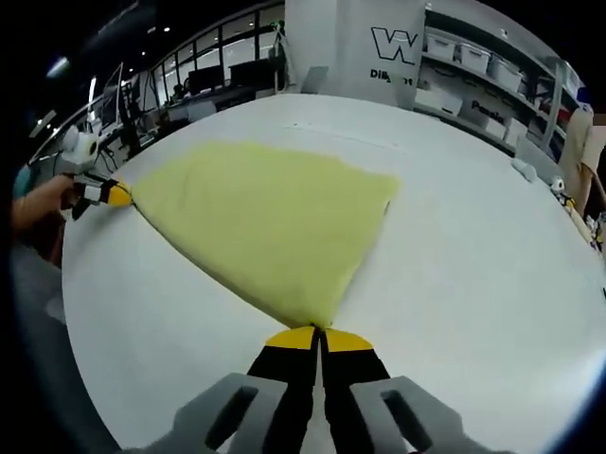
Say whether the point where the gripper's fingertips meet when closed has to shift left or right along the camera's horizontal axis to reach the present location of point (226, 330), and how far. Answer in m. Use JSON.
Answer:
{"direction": "left", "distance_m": 0.072}

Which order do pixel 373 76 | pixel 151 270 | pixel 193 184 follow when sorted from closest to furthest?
pixel 151 270 < pixel 193 184 < pixel 373 76

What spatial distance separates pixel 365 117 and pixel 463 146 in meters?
0.32

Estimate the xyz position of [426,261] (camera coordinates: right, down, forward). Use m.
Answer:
(0.102, 0.022, 0.160)

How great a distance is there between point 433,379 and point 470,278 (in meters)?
0.10

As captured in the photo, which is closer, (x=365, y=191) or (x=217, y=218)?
(x=217, y=218)

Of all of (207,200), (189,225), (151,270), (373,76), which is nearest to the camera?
(151,270)

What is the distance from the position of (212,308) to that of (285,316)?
0.06 m

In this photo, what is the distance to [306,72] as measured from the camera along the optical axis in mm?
1738

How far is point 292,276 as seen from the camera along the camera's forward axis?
0.14 metres

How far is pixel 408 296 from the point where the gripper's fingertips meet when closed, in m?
0.06

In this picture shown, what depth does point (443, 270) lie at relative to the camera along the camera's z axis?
0.498 ft

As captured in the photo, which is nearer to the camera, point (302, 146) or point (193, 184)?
point (193, 184)

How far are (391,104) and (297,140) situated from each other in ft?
7.57

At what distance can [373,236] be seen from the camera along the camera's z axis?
17.7 centimetres

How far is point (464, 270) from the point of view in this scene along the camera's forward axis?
0.15 meters

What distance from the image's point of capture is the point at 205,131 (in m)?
0.45

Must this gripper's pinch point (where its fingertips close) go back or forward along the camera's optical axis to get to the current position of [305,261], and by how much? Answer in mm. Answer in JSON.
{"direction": "forward", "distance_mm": 26}

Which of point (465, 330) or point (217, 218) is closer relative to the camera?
point (465, 330)

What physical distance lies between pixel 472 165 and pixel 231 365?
53.7 cm

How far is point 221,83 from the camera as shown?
1.99 metres

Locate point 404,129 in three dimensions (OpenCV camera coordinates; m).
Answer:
(0.253, -0.299, 0.454)

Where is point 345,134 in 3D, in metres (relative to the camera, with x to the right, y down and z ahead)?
(0.066, -0.212, 0.373)

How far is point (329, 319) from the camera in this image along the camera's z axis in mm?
123

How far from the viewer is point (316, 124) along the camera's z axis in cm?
42.8

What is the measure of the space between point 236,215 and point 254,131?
0.994 feet

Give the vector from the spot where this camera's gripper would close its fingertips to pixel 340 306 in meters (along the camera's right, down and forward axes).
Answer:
(0.008, -0.005, 0.007)
